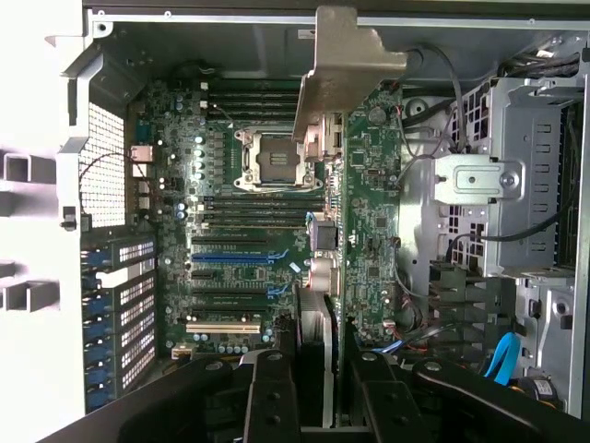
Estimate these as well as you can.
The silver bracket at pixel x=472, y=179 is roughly 0.05 m across.
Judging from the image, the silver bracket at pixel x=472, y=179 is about 0.09 m long.
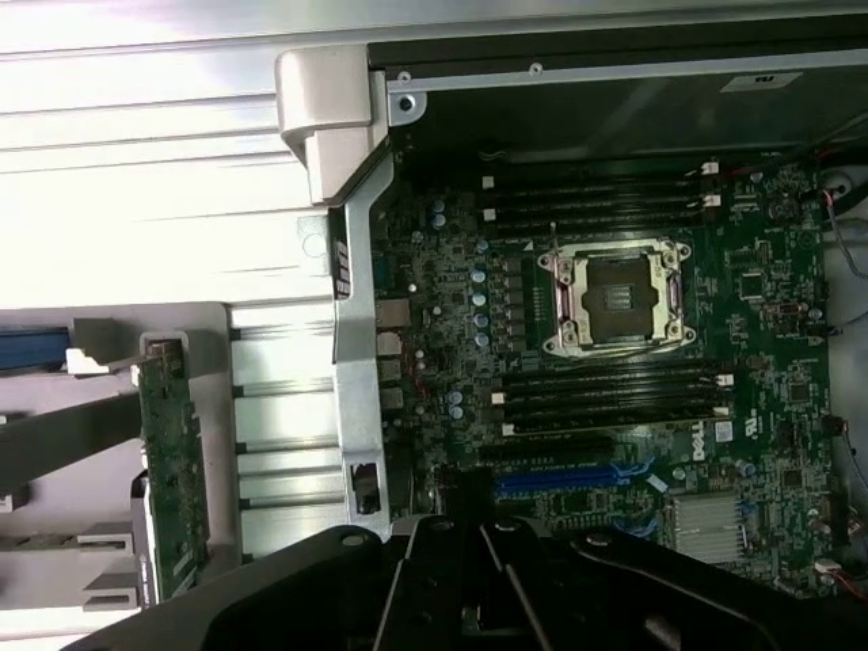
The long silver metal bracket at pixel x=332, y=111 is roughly 0.04 m across.
